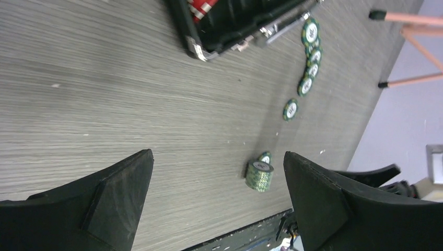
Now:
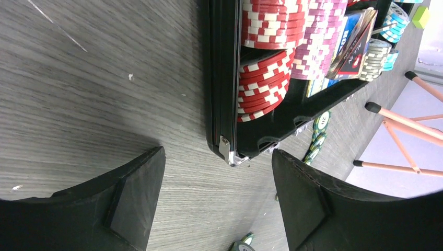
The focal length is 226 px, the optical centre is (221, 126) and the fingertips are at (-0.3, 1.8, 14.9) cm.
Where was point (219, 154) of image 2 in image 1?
[190, 52]
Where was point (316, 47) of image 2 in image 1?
out of view
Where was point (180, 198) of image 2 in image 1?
[180, 107]
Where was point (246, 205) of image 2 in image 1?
[251, 121]
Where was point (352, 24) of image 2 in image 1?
out of view
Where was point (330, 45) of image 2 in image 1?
out of view
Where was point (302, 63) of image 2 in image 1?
out of view
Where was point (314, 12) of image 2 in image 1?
out of view
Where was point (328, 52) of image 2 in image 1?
out of view
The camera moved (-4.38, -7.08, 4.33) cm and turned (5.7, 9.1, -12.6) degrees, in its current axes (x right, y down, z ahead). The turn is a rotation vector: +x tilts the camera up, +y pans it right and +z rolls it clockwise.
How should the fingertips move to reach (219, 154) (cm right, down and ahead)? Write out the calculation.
In image 1: (190, 52)
Lens distortion: small
Corrected for the turn = (190, 52) rotated by (-5.7, -9.1, 12.6) degrees = (169, 65)
Shift in y = 65 − 154 = -89 px
Pixels from centre = 65 − 126 = -61 px
Depth = (focal length × move down − pixels from centre × move ahead) / shift = (226 × (-7.08) − (-61) × 4.33) / (-89) = (-1600.08 − (-264.13)) / (-89) = -1335.95 / (-89) = 15.0 cm
Right of the camera = (x − centre x) × depth / focal length = (219 − 221) × 15.0 / 226 = -0.1 cm
Down from the camera = (y − centre y) × depth / focal length = (154 − 126) × 15.0 / 226 = 1.9 cm
Offset = (right, down, depth) − fingertips = (-0.1, 1.9, 15.0) − (-0.3, 1.8, 14.9) = (0.2, 0.1, 0.1) cm
Between the fingers? yes
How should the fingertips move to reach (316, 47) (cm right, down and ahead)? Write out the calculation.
In image 1: out of view, so can't triangulate
Depth by eye ≈ 14.1 cm
Right of the camera = (x − centre x) × depth / focal length = (316 − 221) × 14.1 / 226 = 5.9 cm
Down from the camera = (y − centre y) × depth / focal length = (47 − 126) × 14.1 / 226 = -4.9 cm
Offset = (right, down, depth) − fingertips = (5.9, -4.9, 14.1) − (-0.3, 1.8, 14.9) = (6.2, -6.7, -0.8) cm
Between the fingers? no
